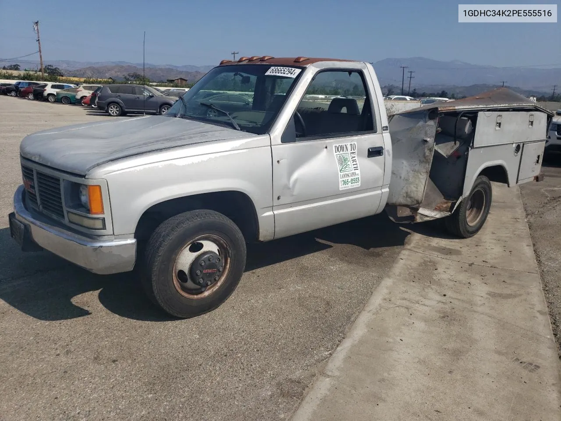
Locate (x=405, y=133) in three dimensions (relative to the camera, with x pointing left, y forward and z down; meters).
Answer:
(-1.35, 5.10, -0.83)

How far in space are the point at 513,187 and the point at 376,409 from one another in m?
8.30

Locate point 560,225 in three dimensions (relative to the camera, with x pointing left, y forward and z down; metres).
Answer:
(-4.03, 6.79, 0.22)

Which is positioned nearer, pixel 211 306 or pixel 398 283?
pixel 211 306

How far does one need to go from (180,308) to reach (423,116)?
127 inches

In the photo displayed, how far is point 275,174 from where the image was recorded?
12.8 ft

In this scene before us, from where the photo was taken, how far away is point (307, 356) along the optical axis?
11.0ft

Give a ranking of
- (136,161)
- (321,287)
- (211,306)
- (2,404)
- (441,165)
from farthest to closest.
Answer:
(441,165) > (321,287) > (211,306) > (136,161) > (2,404)

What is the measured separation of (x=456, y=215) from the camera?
5.89 m

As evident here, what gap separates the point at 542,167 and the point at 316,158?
1059 cm

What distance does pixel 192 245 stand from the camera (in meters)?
3.62

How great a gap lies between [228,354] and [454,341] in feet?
5.75

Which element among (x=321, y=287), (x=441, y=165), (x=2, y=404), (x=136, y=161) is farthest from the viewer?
(x=441, y=165)

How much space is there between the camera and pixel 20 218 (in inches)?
148

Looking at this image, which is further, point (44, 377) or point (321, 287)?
point (321, 287)

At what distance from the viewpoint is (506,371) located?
331 centimetres

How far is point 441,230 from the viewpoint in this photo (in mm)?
6277

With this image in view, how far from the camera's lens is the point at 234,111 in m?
4.33

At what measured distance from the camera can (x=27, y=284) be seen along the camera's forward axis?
13.6 ft

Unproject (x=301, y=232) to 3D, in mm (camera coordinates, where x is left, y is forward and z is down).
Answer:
(-193, 4375, 201)

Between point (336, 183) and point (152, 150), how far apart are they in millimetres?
1773

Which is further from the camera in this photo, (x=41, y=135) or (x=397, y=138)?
(x=397, y=138)

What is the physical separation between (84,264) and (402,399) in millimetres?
2268
